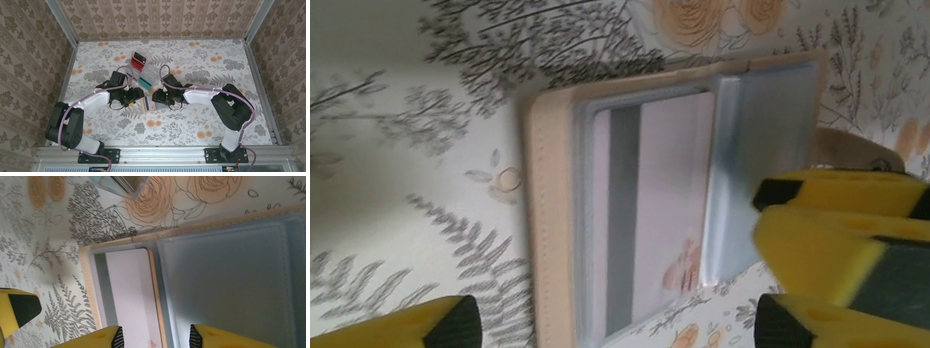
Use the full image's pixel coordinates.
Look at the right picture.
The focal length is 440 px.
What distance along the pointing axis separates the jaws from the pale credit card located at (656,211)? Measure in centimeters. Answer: 6.3 cm
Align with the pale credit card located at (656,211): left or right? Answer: Right
